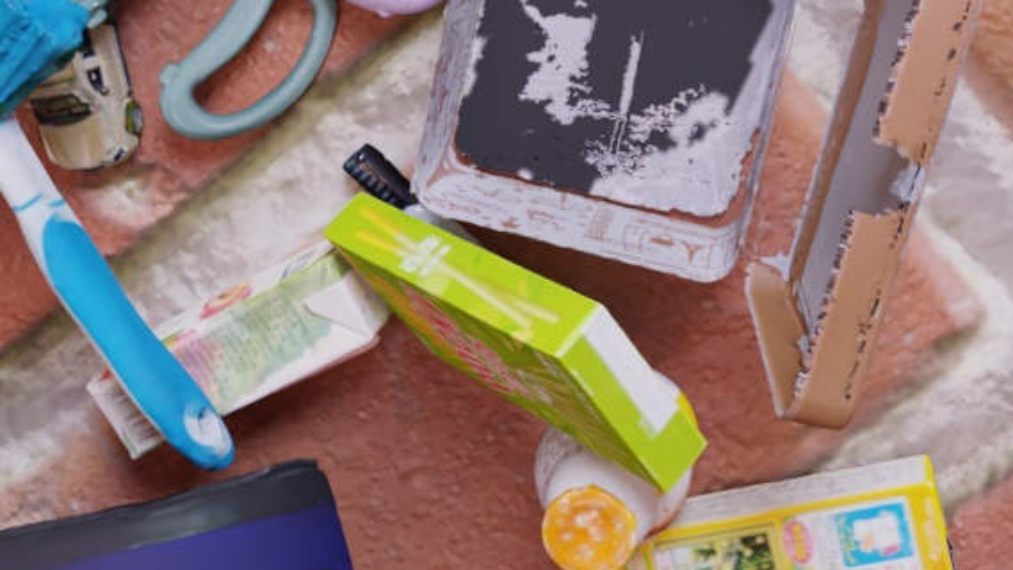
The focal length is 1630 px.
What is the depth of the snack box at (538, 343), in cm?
61.5
